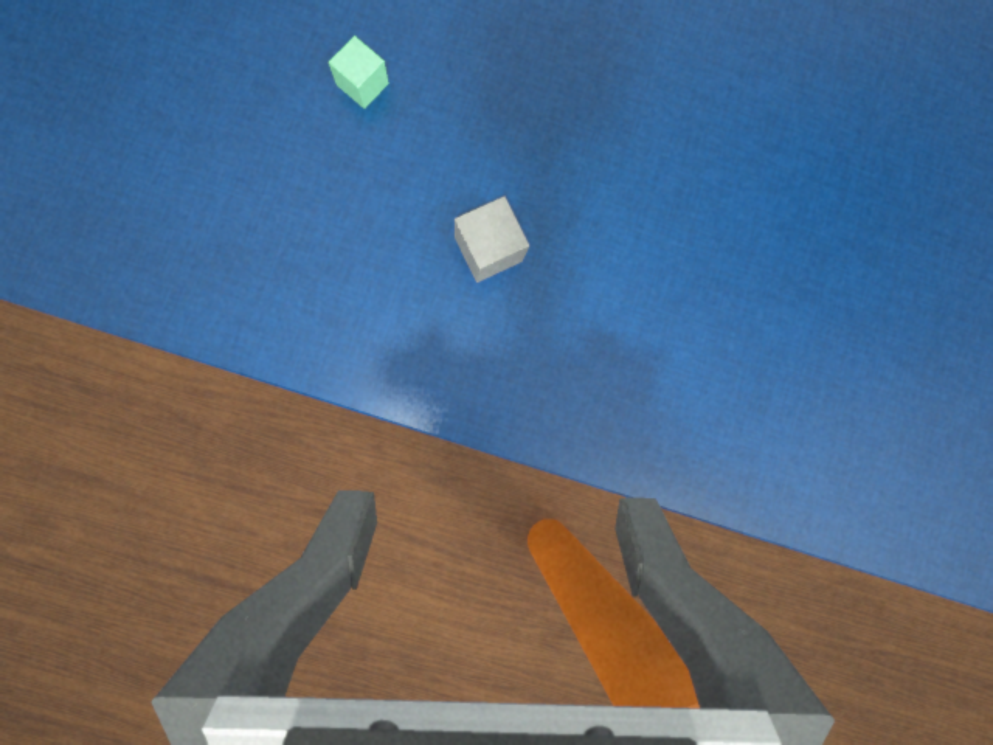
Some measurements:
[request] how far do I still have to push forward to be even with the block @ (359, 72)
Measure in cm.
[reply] Roughly 35.8 cm ahead of the tips.
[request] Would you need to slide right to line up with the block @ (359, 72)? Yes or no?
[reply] no
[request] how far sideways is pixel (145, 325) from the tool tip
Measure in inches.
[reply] Roughly 11.1 in left for pixel (145, 325).
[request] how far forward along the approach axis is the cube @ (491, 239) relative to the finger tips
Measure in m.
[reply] Approximately 0.287 m.
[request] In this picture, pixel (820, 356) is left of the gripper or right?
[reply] The answer is right.
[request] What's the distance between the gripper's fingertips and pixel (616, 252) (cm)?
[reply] 35.0 cm.
